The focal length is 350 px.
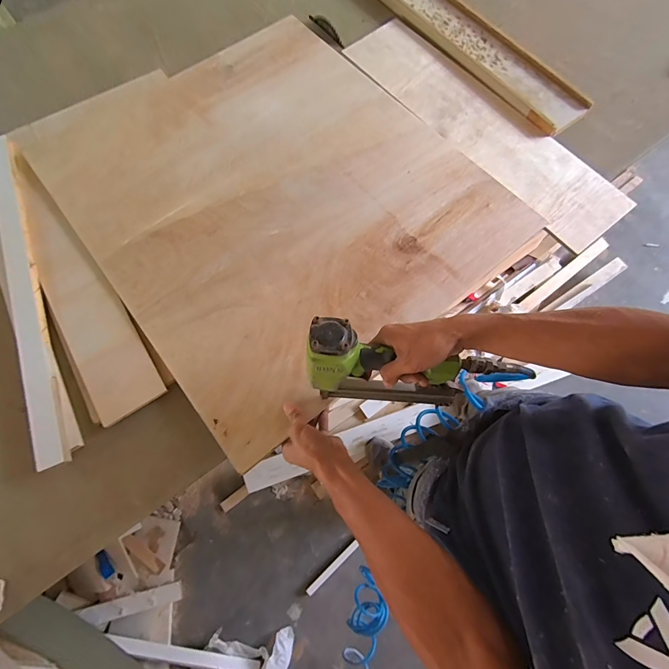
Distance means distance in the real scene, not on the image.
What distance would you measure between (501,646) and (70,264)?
2.627 feet

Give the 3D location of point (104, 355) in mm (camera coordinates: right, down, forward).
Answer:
(-391, 36, 597)

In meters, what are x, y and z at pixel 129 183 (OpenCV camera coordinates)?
(-0.407, -0.299, 0.696)

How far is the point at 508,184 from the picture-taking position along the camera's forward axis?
2.243 feet

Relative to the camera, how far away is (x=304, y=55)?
796mm

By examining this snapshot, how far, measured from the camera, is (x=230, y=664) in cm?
107.5

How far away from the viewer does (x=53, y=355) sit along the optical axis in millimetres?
587

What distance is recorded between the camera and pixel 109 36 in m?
0.83

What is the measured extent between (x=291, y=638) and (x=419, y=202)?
1.34m

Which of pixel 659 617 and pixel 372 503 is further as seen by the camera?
pixel 372 503

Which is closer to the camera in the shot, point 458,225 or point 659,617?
point 659,617

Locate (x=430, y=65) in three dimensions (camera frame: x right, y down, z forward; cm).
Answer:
(21.9, -61.3, 80.2)

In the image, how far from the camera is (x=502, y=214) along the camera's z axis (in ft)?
2.16

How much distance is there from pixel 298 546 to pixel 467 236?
44.44 inches

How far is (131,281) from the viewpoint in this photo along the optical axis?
0.63m

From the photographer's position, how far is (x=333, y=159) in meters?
0.72

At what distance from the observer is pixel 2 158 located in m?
0.70

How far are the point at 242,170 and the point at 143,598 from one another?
1.31 meters

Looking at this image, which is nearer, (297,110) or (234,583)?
(297,110)

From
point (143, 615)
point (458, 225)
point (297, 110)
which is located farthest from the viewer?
point (143, 615)

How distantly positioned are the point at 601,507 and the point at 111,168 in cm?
90.8

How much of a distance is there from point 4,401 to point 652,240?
210.6 centimetres

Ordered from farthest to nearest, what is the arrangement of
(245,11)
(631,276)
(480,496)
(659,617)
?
1. (631,276)
2. (245,11)
3. (480,496)
4. (659,617)
